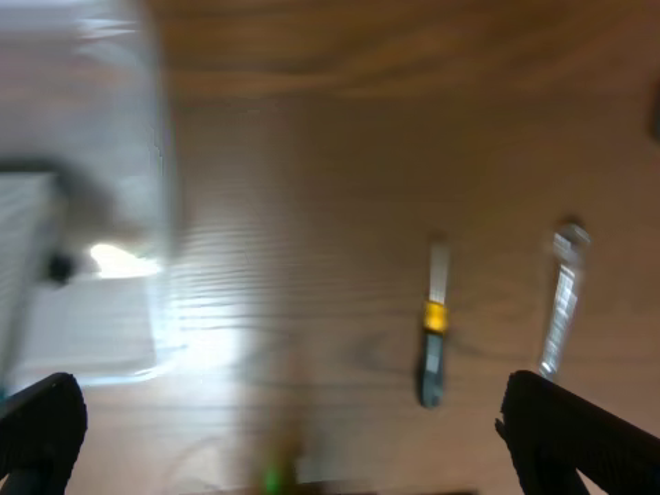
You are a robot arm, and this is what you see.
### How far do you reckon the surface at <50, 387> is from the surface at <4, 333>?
16.7 centimeters

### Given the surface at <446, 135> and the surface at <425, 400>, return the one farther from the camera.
the surface at <425, 400>

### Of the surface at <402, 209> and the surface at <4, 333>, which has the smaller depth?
the surface at <4, 333>

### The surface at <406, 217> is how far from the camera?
32.7 centimeters

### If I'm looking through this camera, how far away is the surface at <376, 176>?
31.1 centimeters

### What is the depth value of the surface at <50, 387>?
7.9 centimeters

